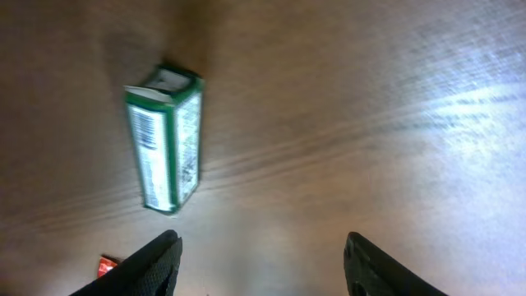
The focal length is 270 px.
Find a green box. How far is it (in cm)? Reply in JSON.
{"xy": [163, 101], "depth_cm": 12.8}
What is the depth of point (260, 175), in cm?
19.8
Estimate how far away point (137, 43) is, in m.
0.143
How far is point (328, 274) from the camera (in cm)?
28.4
